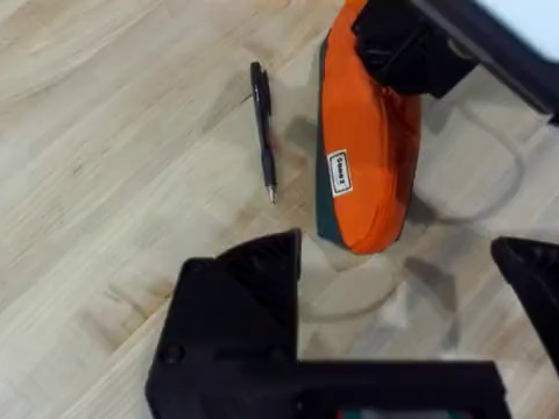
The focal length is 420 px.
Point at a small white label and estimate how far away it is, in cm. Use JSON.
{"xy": [338, 157], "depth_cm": 35.6}
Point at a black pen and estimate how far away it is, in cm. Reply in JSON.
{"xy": [261, 86], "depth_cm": 41.0}
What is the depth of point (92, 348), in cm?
35.3
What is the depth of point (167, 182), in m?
0.39
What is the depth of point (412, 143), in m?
0.35
